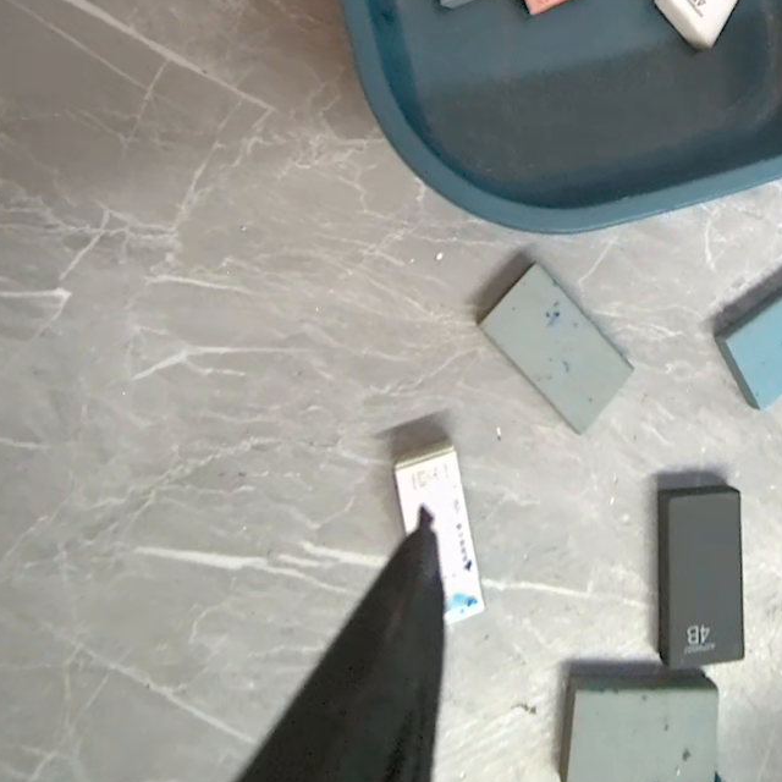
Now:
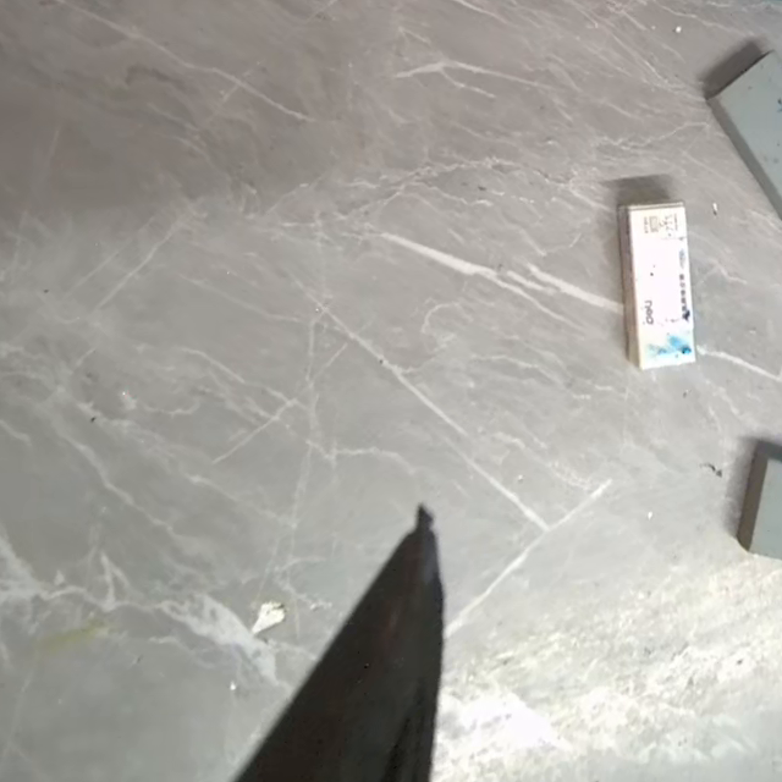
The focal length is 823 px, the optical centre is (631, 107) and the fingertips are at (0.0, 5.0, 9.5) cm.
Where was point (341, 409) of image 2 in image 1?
[108, 748]
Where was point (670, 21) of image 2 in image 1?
[429, 250]
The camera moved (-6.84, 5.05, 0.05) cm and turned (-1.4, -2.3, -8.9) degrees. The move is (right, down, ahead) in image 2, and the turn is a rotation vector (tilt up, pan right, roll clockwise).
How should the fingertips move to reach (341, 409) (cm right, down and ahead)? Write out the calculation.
Same point in image 1: (108, 748)
Lens distortion: small
Corrected for the turn = (108, 748) rotated by (1.4, 2.3, 8.9) degrees = (75, 619)
Disparity in x = 75 - 341 = -266 px
Pixels from centre = 75 - 631 = -556 px
Depth = (focal length * move right - pixels from centre * move ahead) / disparity = (823 * (-6.84) - (-556) * 0.05) / (-266) = (-5629.32 - (-27.8)) / (-266) = -5601.52 / (-266) = 21.1 cm
Right of the camera ≈ -7.4 cm
Down from the camera ≈ 7.3 cm
Offset = (right, down, depth) - fingertips = (-7.4, 7.3, 21.1) - (0.0, 5.0, 9.5) = (-7.4, 2.3, 11.6) cm
Is that point where the fingertips would close? no
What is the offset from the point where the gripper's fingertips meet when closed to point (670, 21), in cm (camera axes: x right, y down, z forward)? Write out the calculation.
Same point in image 1: (429, 250)
Lens distortion: small
Corrected for the turn = (429, 250) rotated by (1.4, 2.3, 8.9) degrees = (446, 198)
Disparity in x = 446 - 670 = -224 px
Pixels from centre = 446 - 631 = -185 px
Depth = (focal length * move right - pixels from centre * move ahead) / disparity = (823 * (-6.84) - (-185) * 0.05) / (-224) = (-5629.32 - (-9.25)) / (-224) = -5620.07 / (-224) = 25.1 cm
Right of the camera = (x - centre x) * depth / focal length = (670 - 631) * 25.1 / 823 = 1.2 cm
Down from the camera = (y - centre y) * depth / focal length = (21 - 107) * 25.1 / 823 = -2.6 cm
Offset = (right, down, depth) - fingertips = (1.2, -2.6, 25.1) - (0.0, 5.0, 9.5) = (1.2, -7.6, 15.6) cm
Is that point where the fingertips would close? no
